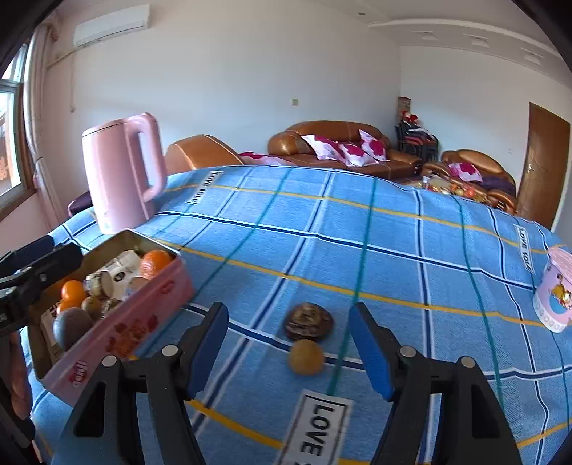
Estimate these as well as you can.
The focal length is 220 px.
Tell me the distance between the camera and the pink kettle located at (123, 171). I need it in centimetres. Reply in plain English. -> Roughly 31.3 centimeters.
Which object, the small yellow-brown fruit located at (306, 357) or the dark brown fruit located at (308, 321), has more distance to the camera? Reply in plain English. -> The dark brown fruit is the farther one.
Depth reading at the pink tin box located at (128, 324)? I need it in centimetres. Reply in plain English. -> Approximately 14.2 centimeters.
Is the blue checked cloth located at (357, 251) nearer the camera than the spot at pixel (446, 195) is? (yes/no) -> yes
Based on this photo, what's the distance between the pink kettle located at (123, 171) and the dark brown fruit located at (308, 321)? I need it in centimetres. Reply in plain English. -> Close to 39.1 centimeters.
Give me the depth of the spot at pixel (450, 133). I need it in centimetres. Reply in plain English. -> Looks like 280.3 centimeters.
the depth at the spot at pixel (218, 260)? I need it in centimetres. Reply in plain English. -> Roughly 26.2 centimeters from the viewpoint.
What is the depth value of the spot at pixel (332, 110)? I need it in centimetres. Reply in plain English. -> It's roughly 275.5 centimeters from the lens.
